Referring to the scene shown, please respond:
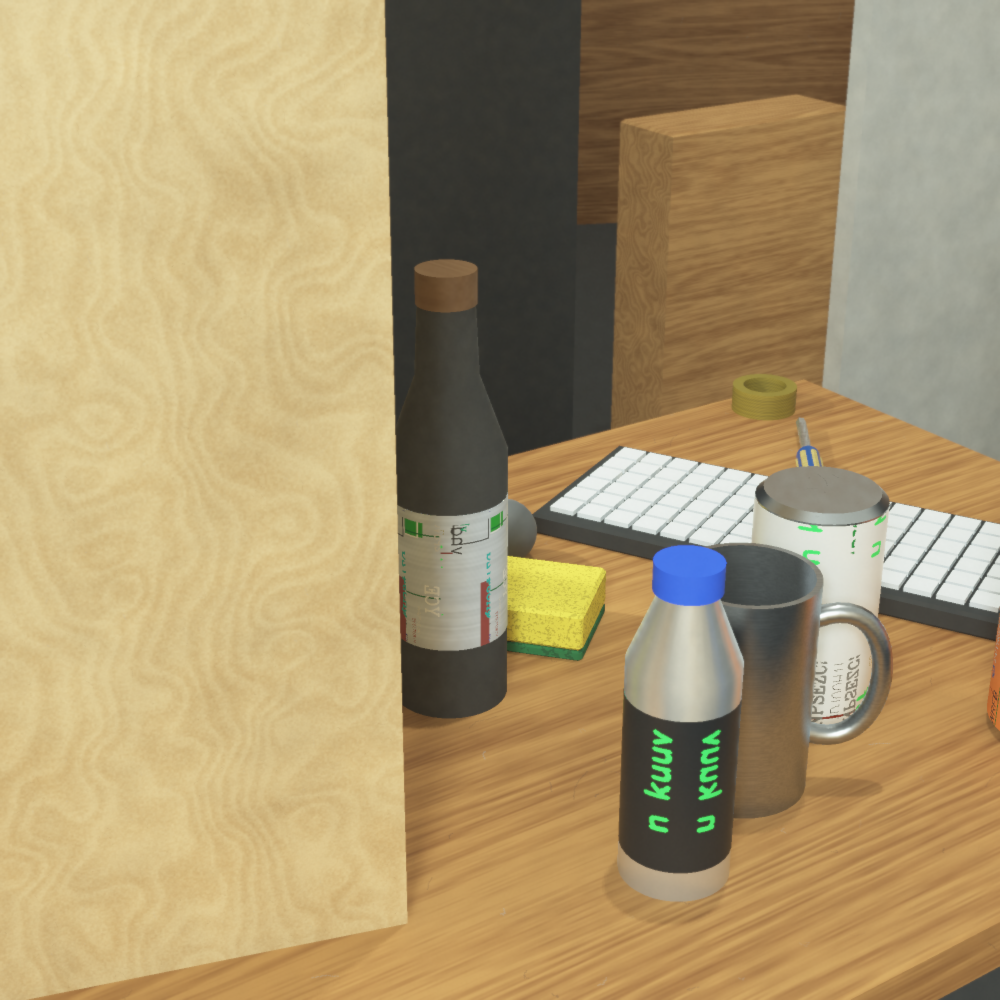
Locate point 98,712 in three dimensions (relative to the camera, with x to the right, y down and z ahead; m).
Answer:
(-0.151, 0.080, 0.643)

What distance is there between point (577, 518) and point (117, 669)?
474mm

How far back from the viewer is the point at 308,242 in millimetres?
596

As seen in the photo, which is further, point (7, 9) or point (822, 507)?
point (822, 507)

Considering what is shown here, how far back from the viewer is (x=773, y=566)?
2.662ft

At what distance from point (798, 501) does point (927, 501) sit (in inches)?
12.84

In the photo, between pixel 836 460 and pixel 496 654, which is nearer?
pixel 496 654

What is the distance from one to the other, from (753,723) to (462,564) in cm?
16.5

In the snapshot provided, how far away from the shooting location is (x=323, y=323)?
1.999 feet

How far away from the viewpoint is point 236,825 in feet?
2.237

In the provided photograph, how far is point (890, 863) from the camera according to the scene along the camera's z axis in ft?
2.517

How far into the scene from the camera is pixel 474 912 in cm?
73.5

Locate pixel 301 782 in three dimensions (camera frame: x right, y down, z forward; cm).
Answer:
(-8.0, 11.3, 68.3)

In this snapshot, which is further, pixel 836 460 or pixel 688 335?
pixel 688 335

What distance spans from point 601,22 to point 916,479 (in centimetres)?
291.0

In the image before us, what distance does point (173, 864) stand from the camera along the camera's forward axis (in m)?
0.680

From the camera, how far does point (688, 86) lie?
3.965 metres
